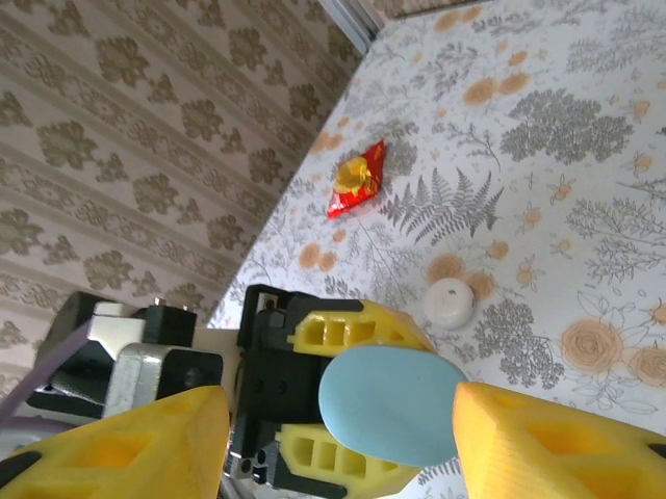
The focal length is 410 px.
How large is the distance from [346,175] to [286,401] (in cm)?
40.7

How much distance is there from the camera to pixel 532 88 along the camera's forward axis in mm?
448

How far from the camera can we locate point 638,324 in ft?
0.96

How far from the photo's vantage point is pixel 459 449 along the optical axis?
0.09 m

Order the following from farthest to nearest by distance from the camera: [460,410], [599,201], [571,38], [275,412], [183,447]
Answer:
1. [571,38]
2. [599,201]
3. [275,412]
4. [460,410]
5. [183,447]

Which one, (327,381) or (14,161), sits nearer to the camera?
(327,381)

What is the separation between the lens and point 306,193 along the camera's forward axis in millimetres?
649

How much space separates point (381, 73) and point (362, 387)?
2.005ft

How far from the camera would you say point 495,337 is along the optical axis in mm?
358

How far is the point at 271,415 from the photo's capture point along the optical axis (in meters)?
0.20

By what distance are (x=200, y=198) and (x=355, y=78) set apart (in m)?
0.34

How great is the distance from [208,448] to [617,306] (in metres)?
0.33

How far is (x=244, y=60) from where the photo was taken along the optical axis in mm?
672

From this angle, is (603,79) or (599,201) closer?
(599,201)

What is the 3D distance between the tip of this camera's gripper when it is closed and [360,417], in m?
0.06

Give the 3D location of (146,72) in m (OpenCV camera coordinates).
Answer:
(-0.280, -0.261, 0.593)

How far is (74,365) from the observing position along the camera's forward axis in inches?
8.24

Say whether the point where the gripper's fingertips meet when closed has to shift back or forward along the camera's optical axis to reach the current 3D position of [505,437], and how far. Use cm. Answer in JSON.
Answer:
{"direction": "back", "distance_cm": 2.5}

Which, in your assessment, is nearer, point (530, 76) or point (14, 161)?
point (530, 76)

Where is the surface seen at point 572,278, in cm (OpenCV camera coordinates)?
(19.8, 2.4, 33.7)

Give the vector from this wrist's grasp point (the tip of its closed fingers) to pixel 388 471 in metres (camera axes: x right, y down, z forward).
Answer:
(0.019, 0.051, 0.063)

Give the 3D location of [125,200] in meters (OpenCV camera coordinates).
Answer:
(-0.325, -0.076, 0.623)

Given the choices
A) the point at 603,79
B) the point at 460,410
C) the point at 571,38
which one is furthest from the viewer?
the point at 571,38

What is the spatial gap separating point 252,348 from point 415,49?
0.58 meters

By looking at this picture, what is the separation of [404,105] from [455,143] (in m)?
0.13

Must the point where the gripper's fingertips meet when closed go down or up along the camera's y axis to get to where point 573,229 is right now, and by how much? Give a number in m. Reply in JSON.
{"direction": "up", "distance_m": 0.053}

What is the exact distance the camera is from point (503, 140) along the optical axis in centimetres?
44.3
